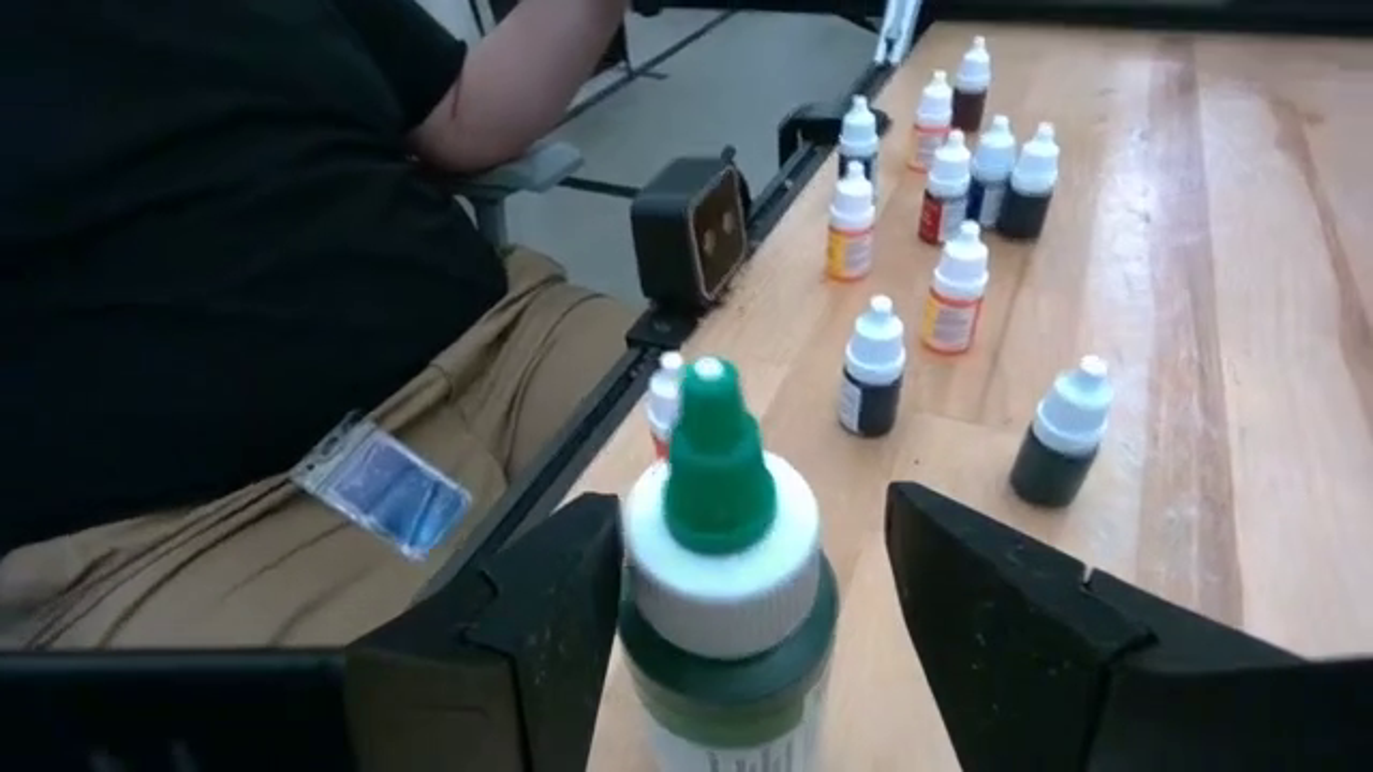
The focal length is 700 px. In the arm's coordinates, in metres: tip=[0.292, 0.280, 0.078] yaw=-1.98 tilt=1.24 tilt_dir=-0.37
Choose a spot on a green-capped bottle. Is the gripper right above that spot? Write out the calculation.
Green-capped bottle: at (719, 580)
Where the gripper would land: (777, 744)
Error right in the image ≈ -0.006 m
Error up in the image ≈ -0.020 m (as if seen from straight overhead; perspective puts the point's pixel above the landing spot)
Image right, in the arm's axes = (cos(yaw), sin(yaw)) = (cos(-1.98), sin(-1.98)) = (-0.398, -0.917)
Image up, in the arm's axes = (-sin(yaw), cos(yaw)) = (0.917, -0.398)
Move = error right × image right + error up × image up = -0.006 × (-0.398, -0.917) + (-0.020) × (0.917, -0.398) = (-0.016, 0.013) m
Target = tip + move = (0.292, 0.280) + (-0.016, 0.013) = (0.276, 0.293) m
Distance to move = √((-0.016)² + 0.013²) = 0.021 m
Lined up (within 0.02 m)? 0.021 ≥ 0.02, so no
